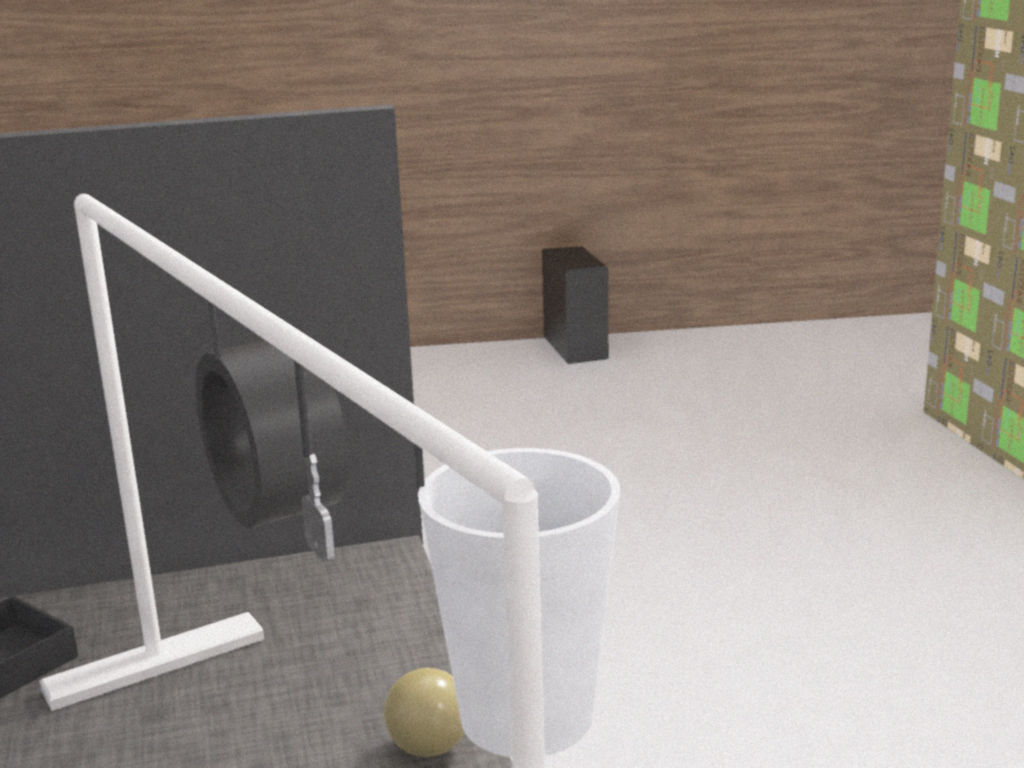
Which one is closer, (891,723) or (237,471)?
(237,471)

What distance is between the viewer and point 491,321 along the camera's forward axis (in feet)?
11.857

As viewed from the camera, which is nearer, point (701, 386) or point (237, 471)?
point (237, 471)

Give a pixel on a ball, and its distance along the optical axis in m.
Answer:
[424,713], 0.823 m

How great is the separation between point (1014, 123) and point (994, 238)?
245mm

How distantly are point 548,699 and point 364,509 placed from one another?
709mm

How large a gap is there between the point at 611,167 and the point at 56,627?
2699 mm

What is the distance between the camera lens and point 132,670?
3.076 ft

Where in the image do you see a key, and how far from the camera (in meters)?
[317, 516], 0.585 meters

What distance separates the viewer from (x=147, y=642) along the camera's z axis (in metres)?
0.948

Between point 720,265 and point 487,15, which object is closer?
point 487,15

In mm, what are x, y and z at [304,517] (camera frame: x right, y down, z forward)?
(-97, 62, 602)

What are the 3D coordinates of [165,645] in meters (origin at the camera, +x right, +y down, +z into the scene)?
(-0.260, 0.196, 0.966)

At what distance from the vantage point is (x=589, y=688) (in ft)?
1.609

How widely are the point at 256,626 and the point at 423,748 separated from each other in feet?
0.709

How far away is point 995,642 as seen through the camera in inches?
84.63

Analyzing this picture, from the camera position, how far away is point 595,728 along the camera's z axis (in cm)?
196.8

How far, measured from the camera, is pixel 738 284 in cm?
365.1

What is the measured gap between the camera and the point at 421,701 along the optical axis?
2.709 feet
